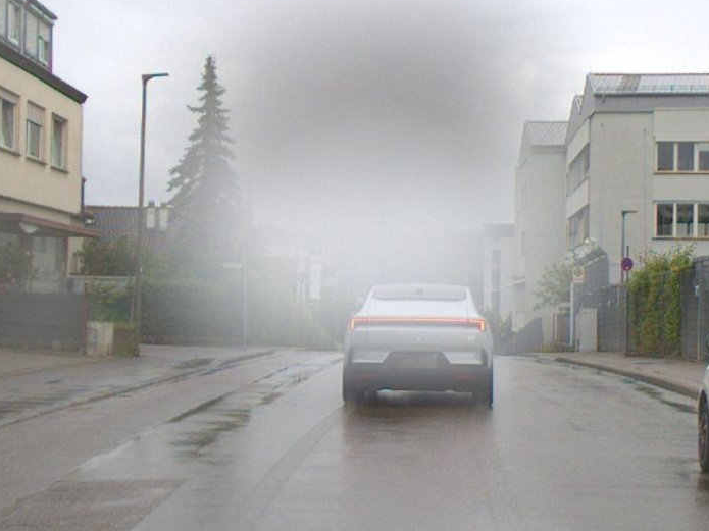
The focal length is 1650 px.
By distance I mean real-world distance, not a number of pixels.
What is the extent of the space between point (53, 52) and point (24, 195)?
6.60 m

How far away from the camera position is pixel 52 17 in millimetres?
46660

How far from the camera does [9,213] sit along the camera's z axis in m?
41.2

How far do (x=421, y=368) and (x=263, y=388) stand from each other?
5.27 meters

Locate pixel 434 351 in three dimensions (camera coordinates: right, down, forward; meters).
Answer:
(0.98, 1.01, 20.31)

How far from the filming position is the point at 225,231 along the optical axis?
66.6 meters

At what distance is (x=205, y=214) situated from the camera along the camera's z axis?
67.1 meters

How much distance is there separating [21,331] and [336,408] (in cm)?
1783

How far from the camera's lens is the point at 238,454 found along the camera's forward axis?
14.3 meters

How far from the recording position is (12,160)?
4057cm

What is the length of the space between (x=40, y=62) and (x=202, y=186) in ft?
71.3

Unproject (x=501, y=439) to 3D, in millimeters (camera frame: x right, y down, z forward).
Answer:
(1419, 1599, 15789)

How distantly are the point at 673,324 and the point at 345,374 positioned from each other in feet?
72.4

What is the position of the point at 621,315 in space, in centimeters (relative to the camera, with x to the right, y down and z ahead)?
(867, 154, 5290)

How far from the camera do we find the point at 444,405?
802 inches

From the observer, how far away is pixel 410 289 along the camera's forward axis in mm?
21033

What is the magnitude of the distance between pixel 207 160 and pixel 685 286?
3166cm

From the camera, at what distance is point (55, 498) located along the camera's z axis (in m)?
11.6
